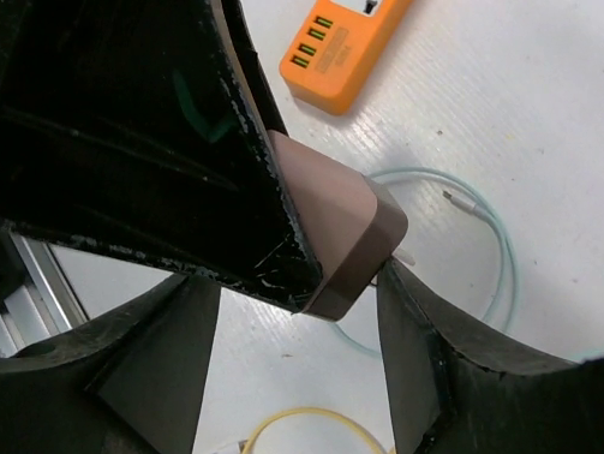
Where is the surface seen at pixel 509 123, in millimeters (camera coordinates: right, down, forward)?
(136, -68, 301)

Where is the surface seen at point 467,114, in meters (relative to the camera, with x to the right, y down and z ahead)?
(0.111, -0.075, 0.308)

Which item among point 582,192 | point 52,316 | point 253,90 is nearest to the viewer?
point 253,90

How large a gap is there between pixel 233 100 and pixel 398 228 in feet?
0.192

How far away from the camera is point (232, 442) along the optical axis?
31.8 cm

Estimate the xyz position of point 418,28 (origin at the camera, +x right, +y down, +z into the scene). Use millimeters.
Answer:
(82, -140, 324)

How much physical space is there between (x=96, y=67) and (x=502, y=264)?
0.866ft

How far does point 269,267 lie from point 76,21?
6.7cm

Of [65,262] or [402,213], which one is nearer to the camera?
[402,213]

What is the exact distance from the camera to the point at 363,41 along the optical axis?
0.301 metres

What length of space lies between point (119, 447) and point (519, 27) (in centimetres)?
33.7

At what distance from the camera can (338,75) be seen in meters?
0.303

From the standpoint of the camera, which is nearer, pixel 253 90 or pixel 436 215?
pixel 253 90

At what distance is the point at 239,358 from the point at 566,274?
0.706 ft

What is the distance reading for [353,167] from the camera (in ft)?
1.057

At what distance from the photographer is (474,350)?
7.5cm

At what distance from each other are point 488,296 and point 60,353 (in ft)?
0.871

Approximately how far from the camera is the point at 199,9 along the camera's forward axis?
3.29 inches

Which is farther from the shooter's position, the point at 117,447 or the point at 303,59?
the point at 303,59

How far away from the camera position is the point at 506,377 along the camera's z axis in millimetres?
41

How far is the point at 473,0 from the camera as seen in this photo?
31.7cm

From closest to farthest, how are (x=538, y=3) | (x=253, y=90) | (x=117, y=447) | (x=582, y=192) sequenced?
(x=117, y=447)
(x=253, y=90)
(x=582, y=192)
(x=538, y=3)

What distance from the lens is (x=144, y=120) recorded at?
0.098 m
